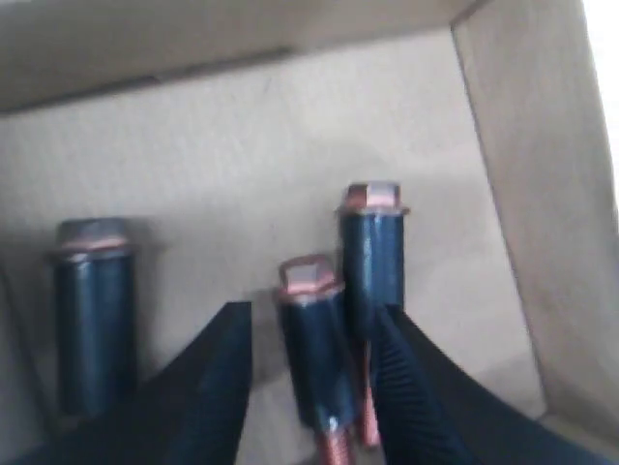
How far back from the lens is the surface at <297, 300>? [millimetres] 125 millimetres.
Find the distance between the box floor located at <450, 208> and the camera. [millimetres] 170 millimetres.
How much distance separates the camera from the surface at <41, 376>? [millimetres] 125 millimetres.
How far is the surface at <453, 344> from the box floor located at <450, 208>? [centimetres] 4.7 centimetres.
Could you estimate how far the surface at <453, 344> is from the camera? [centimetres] 16.5 centimetres.
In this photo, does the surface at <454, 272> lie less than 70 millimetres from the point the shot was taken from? No.
